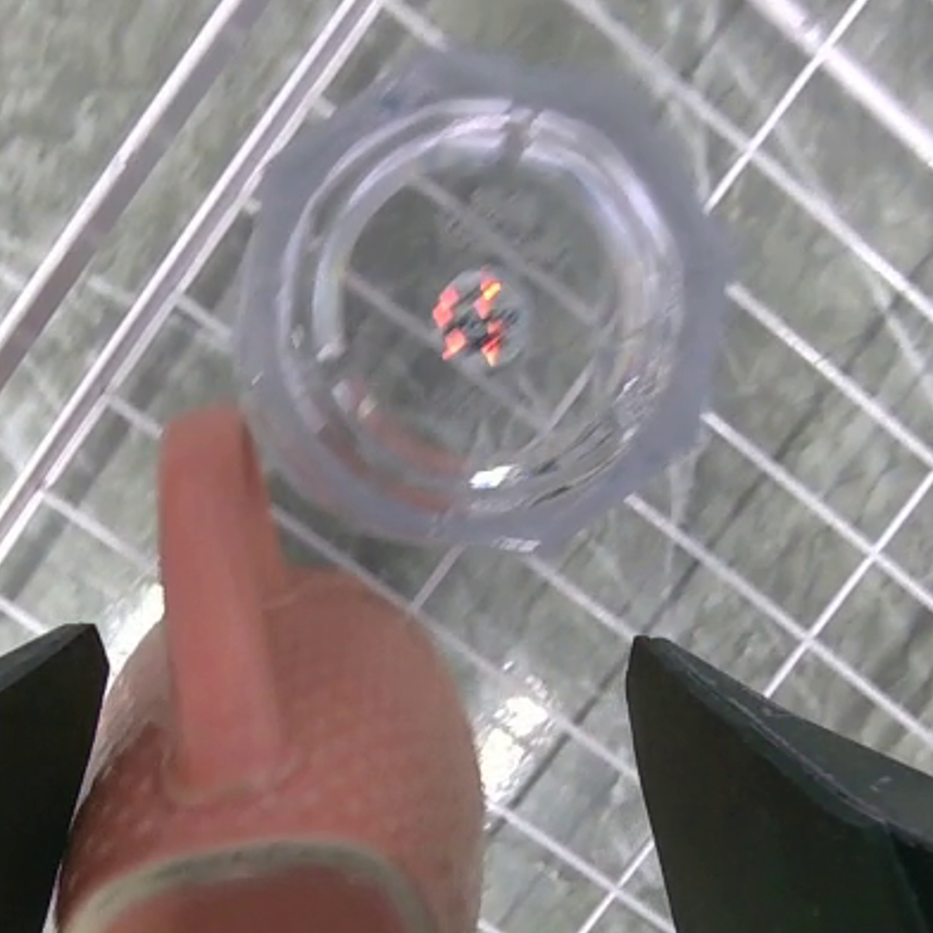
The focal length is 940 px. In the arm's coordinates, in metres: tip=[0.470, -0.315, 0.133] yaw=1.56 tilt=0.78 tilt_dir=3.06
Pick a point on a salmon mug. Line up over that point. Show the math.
Salmon mug: pixel (274, 872)
Going straight down, the gripper lands at: (364, 654)
Error right in the picture ≈ -0.012 m
Error up in the picture ≈ -0.020 m
Picture right, in the arm's axes = (cos(yaw), sin(yaw)) = (cos(1.56), sin(1.56)) = (0.011, 1.000)
Picture up, in the arm's axes = (-sin(yaw), cos(yaw)) = (-1.000, 0.011)
Move = error right · picture right + error up · picture up = -0.012 · (0.011, 1.000) + (-0.020) · (-1.000, 0.011) = (0.020, -0.012) m
Goal = tip + move = (0.470, -0.315) + (0.020, -0.012) = (0.490, -0.327) m
Length of the move = √(0.020² + (-0.012)²) = 0.023 m
Lined up already (within 0.02 m)? 0.023 ≥ 0.02, so no
